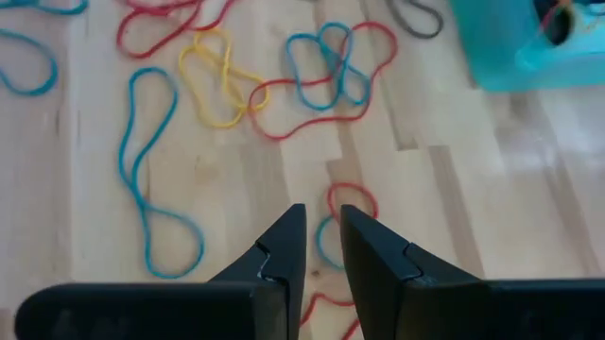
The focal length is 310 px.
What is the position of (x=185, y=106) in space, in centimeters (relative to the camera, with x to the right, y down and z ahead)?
(-8.0, -4.3, 21.3)

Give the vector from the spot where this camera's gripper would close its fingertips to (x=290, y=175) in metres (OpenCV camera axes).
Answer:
(-0.017, -0.014, 0.104)

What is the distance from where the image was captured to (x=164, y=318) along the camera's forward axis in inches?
1.41

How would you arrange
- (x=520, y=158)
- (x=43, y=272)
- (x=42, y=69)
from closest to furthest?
(x=43, y=272), (x=42, y=69), (x=520, y=158)

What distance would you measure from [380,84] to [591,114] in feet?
0.647

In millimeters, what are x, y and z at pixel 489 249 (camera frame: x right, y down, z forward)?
(138, 60, 224)

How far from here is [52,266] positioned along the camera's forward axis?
0.178 metres

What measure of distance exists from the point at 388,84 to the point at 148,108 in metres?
0.178

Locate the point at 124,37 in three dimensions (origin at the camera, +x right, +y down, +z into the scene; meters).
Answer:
(-0.126, -0.094, 0.218)

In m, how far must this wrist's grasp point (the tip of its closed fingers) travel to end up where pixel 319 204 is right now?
0.103

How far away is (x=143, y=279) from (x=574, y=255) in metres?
0.309

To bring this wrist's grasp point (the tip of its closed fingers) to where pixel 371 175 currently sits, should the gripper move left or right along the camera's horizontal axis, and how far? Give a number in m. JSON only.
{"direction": "right", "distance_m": 0.041}

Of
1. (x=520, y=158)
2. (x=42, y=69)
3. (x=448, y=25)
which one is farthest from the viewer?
(x=448, y=25)

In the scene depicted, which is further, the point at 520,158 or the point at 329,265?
the point at 520,158

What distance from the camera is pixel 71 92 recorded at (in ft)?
0.666

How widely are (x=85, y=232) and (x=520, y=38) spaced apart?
1.009ft

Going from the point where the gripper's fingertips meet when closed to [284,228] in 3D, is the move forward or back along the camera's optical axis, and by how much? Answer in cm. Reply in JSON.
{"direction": "back", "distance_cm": 2.5}

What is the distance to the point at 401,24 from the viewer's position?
10.22 inches

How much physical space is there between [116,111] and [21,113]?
2.22 inches

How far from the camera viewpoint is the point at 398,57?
0.251m

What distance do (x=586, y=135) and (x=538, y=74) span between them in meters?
0.095

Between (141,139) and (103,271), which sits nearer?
(103,271)

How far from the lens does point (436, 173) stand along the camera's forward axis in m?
0.232

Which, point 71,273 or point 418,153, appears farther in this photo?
point 418,153

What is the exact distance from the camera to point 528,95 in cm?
26.4

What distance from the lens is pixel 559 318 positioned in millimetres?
37

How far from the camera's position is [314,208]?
0.691ft
